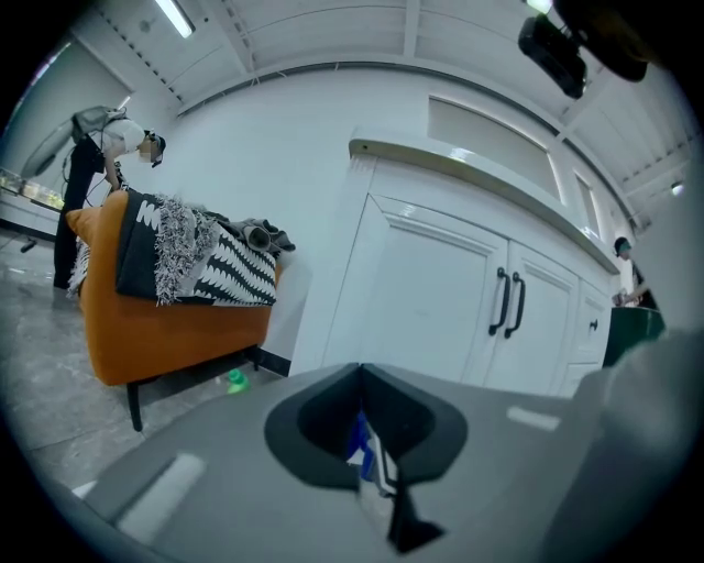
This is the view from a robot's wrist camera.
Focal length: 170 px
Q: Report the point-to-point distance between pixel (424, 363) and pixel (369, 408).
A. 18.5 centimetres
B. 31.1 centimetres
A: A. 18.5 centimetres
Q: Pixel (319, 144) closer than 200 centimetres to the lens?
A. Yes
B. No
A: A. Yes
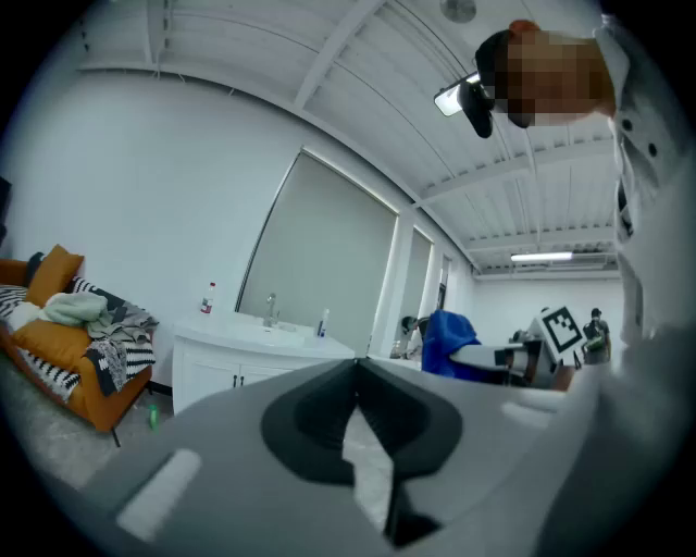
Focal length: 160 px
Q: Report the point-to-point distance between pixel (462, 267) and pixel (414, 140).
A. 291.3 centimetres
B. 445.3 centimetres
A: A. 291.3 centimetres
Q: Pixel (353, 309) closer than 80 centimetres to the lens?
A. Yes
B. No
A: B. No
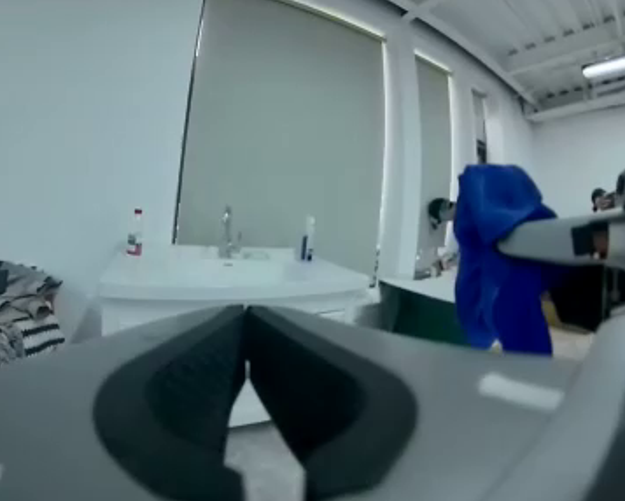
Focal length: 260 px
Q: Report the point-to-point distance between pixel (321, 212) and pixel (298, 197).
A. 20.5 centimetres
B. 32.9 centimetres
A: A. 20.5 centimetres
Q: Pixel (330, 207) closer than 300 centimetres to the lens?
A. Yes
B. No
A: A. Yes
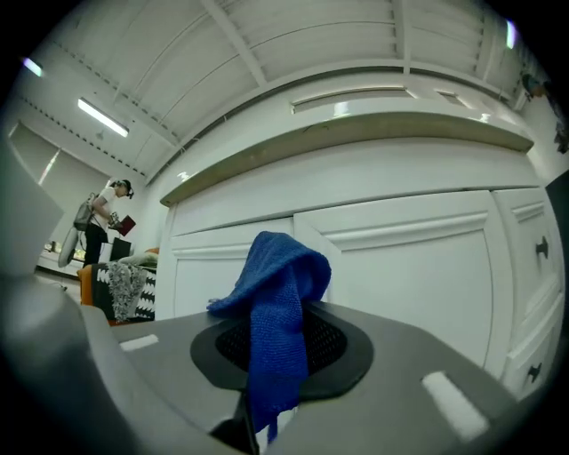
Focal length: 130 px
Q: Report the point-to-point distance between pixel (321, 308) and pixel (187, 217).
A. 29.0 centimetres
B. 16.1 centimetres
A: A. 29.0 centimetres
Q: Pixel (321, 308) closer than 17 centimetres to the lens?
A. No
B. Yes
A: B. Yes
